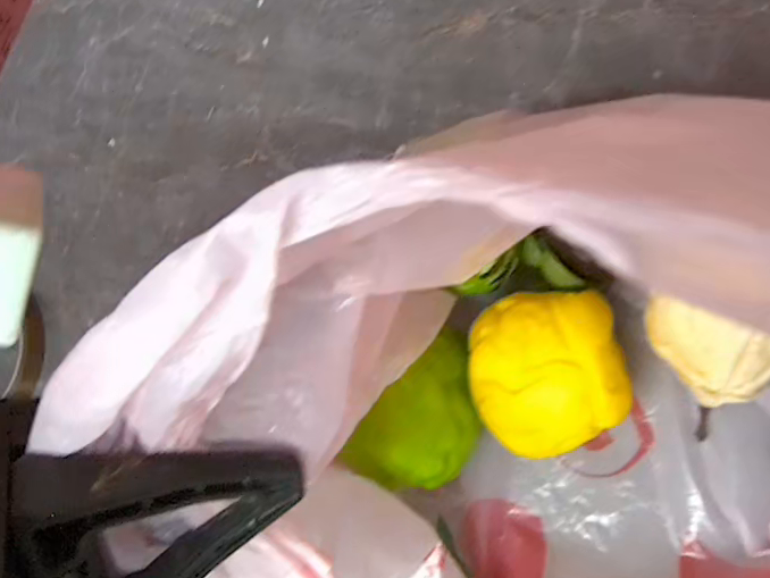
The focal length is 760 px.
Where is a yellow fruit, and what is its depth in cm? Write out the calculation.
Position in the image: (551, 378)
Endpoints: (471, 392), (622, 352)
Size in the image = √((622 − 471)² + (392 − 352)²) = 156 px
Actual size ≈ 6.4 cm
Distance = focal length × actual size ÷ size in the image = 760 × 6.4 ÷ 156 = 31.2 cm
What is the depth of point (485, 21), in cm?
42.9
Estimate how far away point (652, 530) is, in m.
0.333
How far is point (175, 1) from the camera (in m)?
0.550
